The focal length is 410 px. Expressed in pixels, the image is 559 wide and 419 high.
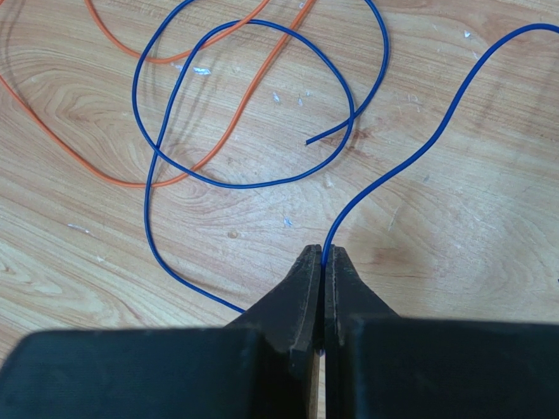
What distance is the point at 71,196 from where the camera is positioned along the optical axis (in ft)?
0.718

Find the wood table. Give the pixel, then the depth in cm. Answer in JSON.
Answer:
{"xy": [540, 203], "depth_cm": 15.2}

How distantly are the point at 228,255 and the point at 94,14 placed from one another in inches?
5.23

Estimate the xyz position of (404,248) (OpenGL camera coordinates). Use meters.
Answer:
(0.054, -0.017, -0.170)

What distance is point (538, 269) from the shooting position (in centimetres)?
15.5

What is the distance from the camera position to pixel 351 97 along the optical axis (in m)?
0.171

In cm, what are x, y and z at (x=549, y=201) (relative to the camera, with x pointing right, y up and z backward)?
(10.8, 0.3, -15.1)

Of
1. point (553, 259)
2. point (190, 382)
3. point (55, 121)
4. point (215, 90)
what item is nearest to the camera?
point (190, 382)

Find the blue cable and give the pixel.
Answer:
(456, 98)

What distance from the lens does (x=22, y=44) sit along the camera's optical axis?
8.65 inches

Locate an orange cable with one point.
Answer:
(45, 128)

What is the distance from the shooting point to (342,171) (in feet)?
0.576

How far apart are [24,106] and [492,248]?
236mm

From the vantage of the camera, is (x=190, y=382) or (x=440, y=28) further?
(x=440, y=28)

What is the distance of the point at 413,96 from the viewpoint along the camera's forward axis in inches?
6.45

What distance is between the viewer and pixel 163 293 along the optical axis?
0.208 meters

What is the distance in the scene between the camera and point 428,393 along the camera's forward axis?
0.097 ft

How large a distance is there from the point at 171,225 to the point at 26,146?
0.300 feet

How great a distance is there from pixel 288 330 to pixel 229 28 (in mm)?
153

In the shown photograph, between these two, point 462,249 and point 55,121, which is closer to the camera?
point 462,249
